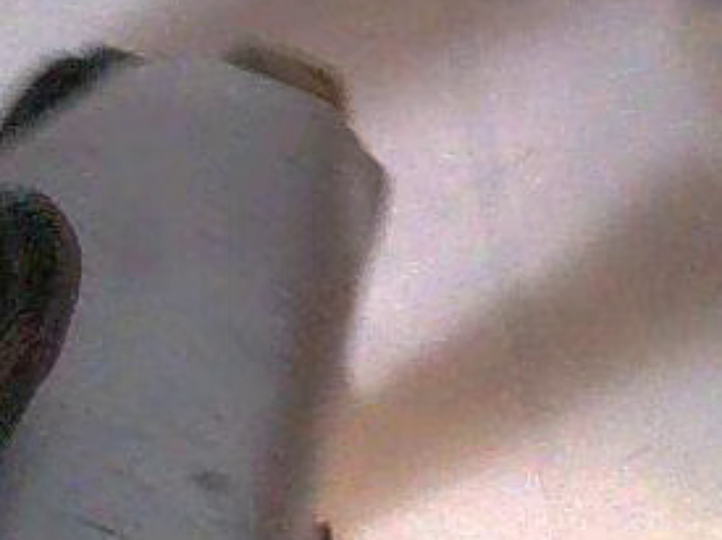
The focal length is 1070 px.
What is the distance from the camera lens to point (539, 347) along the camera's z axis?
1.909 feet

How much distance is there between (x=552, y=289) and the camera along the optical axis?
581 mm

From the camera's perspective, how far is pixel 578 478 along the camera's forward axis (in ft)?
1.929

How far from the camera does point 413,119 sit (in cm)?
57.3

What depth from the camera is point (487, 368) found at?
58.1 centimetres

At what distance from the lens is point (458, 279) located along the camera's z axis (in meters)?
0.580

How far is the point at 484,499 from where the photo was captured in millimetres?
586

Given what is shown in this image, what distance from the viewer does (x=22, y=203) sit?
9.4 centimetres

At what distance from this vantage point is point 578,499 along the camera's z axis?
0.589 metres
